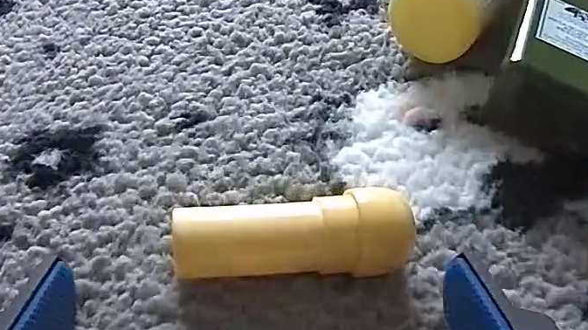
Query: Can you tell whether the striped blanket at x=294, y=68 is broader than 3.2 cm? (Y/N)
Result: I'd need a view that shows the striped blanket, and this one doesn't.
Query: Can you see a yellow capped tube? (Y/N)
Result: Y.
Query: Is a grey patterned blanket visible? (Y/N)
Result: Y.
